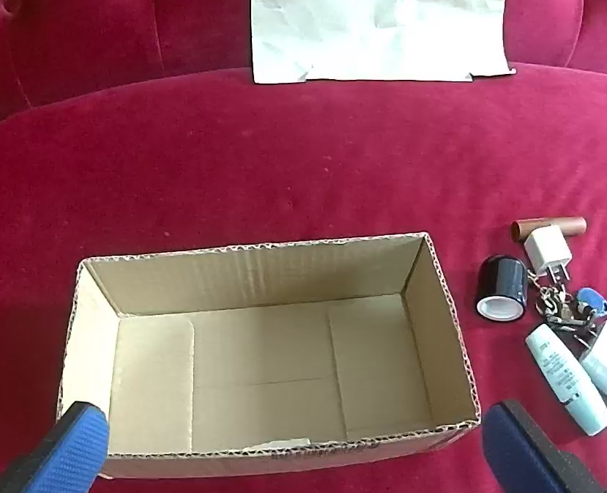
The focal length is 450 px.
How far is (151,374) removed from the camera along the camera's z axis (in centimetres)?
29.3

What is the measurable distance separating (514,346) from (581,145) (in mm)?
278

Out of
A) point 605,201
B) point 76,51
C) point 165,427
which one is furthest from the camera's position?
point 76,51

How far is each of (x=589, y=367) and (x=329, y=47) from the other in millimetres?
412

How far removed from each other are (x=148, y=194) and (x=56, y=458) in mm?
341

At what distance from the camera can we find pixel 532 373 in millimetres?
297

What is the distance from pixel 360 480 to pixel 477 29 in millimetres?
512

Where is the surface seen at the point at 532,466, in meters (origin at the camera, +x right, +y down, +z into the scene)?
(0.048, 0.045, 0.077)

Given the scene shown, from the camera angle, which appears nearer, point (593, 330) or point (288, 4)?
point (593, 330)

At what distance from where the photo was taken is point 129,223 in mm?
373

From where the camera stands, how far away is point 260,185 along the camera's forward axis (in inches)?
15.59

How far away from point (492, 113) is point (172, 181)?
0.349m

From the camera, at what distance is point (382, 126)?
1.443ft

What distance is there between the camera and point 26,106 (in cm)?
49.3

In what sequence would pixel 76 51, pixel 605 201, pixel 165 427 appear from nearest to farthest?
pixel 165 427 < pixel 605 201 < pixel 76 51

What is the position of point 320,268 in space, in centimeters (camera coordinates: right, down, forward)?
(1.1, 1.4, 29.2)

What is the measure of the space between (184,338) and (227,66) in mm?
347

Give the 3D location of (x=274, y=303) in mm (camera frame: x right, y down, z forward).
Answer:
(-21, 41, 321)

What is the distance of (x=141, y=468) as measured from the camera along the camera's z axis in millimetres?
224

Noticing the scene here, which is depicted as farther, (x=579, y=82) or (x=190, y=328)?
(x=579, y=82)

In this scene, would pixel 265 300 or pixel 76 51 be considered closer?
pixel 265 300

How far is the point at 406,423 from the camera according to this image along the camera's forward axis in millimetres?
275

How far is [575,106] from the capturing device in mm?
474
